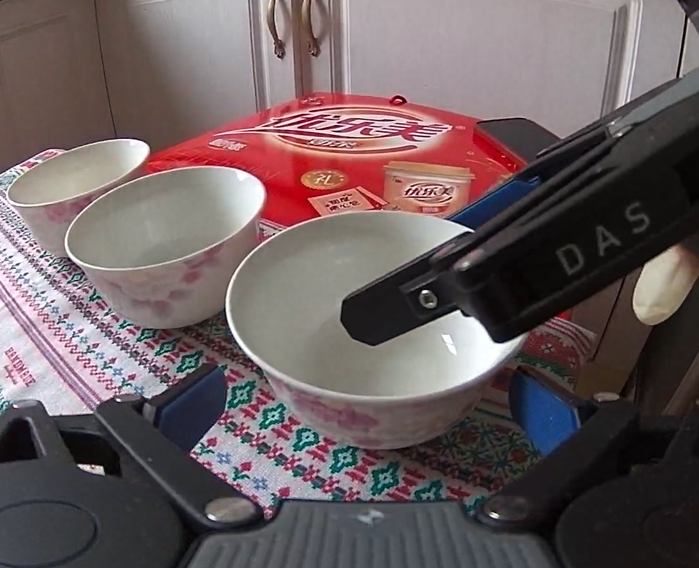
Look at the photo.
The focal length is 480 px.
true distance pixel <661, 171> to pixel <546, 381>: 6.8 cm
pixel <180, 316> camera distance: 21.7 cm
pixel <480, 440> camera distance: 17.7 cm
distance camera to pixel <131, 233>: 25.8 cm
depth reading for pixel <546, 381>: 12.1 cm
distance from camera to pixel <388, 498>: 16.5 cm
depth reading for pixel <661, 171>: 7.2 cm
